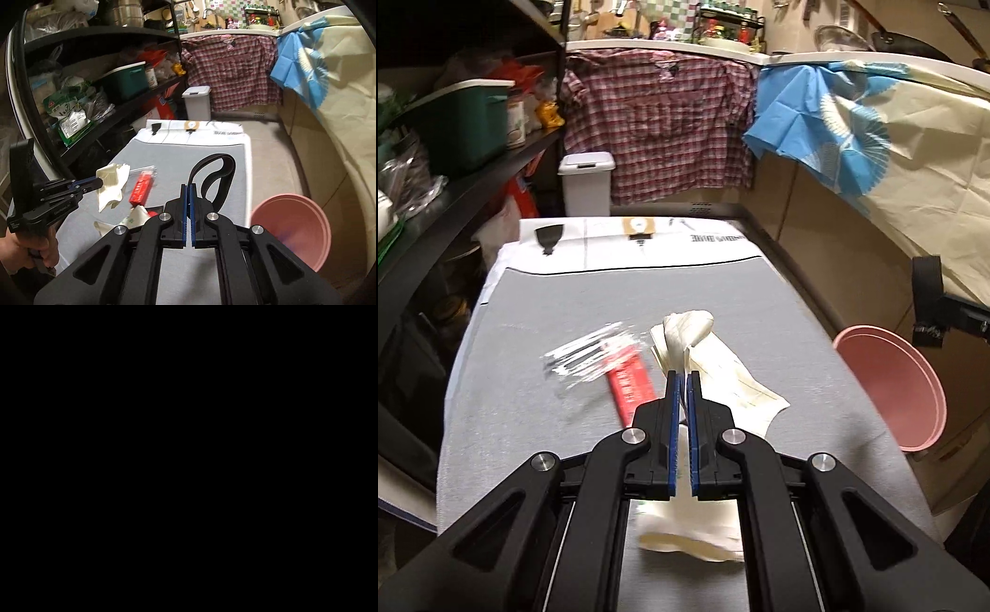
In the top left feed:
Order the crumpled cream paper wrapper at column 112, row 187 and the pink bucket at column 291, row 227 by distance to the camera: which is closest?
The closer one is the crumpled cream paper wrapper.
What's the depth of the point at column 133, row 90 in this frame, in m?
Depth: 0.619 meters.
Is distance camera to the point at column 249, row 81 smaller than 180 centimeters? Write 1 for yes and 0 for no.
1
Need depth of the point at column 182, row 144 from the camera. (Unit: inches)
About 20.2 inches.
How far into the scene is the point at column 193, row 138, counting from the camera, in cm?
53.0 centimeters from the camera.
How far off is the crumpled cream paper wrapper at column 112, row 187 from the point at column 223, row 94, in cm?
They're about 114.8 centimeters apart.
